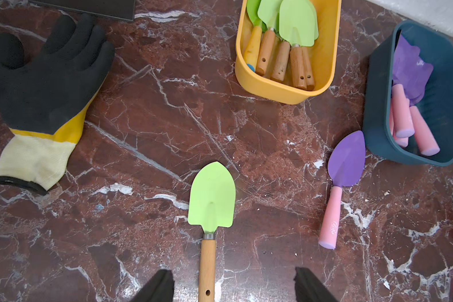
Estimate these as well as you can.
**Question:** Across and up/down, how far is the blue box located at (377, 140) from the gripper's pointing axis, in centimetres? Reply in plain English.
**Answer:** The sideways and vertical offset from the gripper's axis to the blue box located at (377, 140) is 26.0cm right and 2.6cm down.

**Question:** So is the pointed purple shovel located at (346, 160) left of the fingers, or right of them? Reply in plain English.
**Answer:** Measured against the claw, the pointed purple shovel located at (346, 160) lies right.

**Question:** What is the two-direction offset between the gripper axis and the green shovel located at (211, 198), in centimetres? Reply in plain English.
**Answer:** In the tool frame, pointing the fingers straight at the green shovel located at (211, 198) calls for a shift of 3.4cm left and 9.1cm down.

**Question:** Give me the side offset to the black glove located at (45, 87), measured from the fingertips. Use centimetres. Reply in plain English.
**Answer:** In the left-right direction, the black glove located at (45, 87) is displaced from the claw by 24.5cm left.

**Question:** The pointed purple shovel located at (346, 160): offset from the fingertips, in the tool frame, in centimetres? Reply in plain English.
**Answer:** The fingertips will meet the pointed purple shovel located at (346, 160) after a gripper-frame move of 21.7cm right, 6.4cm down and 27.2cm forward.

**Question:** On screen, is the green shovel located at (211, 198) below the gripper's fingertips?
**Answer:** No.

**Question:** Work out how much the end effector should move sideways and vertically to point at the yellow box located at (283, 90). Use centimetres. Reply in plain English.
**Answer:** Pointing the fingers straight at the yellow box located at (283, 90) calls for a shift of 7.8cm right and 5.5cm up.

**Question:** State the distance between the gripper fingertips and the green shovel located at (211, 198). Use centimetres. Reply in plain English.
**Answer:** From the fingertips, the distance to the green shovel located at (211, 198) comes to 21.8cm.

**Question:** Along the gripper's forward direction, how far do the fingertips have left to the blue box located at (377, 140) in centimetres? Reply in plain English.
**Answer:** Along the gripper's pointing direction, the blue box located at (377, 140) lies ahead of the fingertips by 27.0cm.

